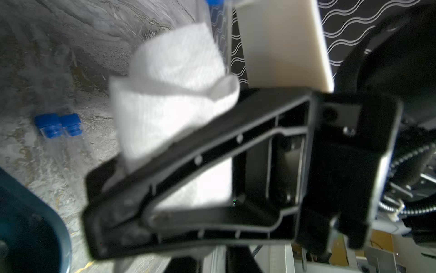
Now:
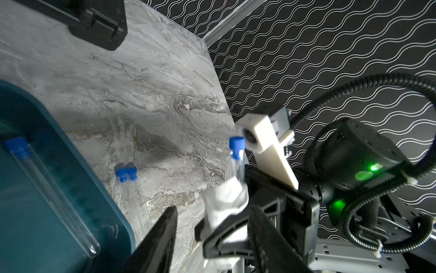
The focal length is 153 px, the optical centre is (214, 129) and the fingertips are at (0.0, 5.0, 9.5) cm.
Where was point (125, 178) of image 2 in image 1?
[58, 130]
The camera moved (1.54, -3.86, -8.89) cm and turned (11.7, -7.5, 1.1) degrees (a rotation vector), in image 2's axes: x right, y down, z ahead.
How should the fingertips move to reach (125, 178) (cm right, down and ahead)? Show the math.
Same point in image 1: (58, 130)
Lens distortion: small
Without the rotation = (58, 130) rotated by (-11.7, 7.5, -1.1) degrees = (92, 162)
Shift in x = 92 - 125 = -33 px
Pixels from centre = 92 - 214 = -122 px
Depth = (focal length * move right - pixels from centre * move ahead) / shift = (153 * 1.54 - (-122) * (-8.89)) / (-33) = (235.62 - 1084.58) / (-33) = -848.96 / (-33) = 25.7 cm
Right of the camera: about -15.0 cm
Down from the camera: about 7.6 cm
From the fingertips = (right, down, depth) - fingertips = (-15.0, 7.6, 25.7) - (0.0, 5.0, 9.5) = (-15.0, 2.6, 16.2) cm
If I closed now, would that point be between the fingertips? no
